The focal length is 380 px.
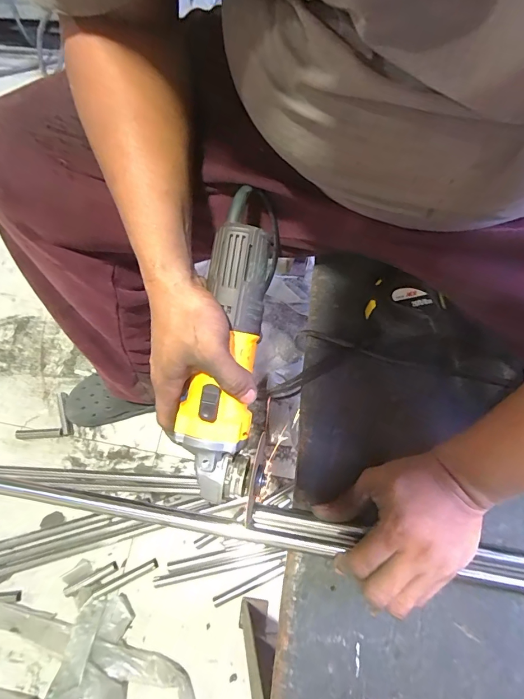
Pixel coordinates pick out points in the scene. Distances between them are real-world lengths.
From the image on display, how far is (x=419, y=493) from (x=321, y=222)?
0.27m

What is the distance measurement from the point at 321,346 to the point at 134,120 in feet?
0.96

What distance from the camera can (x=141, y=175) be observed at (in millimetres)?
324

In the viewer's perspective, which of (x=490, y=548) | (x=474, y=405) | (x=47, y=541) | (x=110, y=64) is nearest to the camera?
(x=110, y=64)

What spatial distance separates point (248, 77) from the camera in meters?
0.29

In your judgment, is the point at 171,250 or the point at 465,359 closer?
the point at 171,250

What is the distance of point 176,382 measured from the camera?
1.130ft

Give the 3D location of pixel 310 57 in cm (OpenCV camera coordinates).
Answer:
(3.1, -19.0, 24.8)

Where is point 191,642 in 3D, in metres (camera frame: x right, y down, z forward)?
(-0.125, 0.522, 0.681)

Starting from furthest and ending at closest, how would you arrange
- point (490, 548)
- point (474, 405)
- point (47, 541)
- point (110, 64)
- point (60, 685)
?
1. point (47, 541)
2. point (60, 685)
3. point (474, 405)
4. point (490, 548)
5. point (110, 64)

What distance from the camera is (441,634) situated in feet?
1.14

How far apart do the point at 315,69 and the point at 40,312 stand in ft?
3.03

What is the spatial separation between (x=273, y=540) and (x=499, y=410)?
245 mm

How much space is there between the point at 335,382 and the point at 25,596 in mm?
730

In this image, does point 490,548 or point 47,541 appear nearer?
point 490,548

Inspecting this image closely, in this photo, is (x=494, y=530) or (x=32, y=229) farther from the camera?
(x=32, y=229)

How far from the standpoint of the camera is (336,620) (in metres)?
0.35

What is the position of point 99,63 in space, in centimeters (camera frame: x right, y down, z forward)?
(-13.1, -23.0, 30.7)

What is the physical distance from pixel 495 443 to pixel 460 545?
0.10 meters

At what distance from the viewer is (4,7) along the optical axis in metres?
1.12

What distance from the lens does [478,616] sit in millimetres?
351

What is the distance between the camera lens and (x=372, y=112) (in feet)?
0.83

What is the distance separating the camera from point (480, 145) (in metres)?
0.24
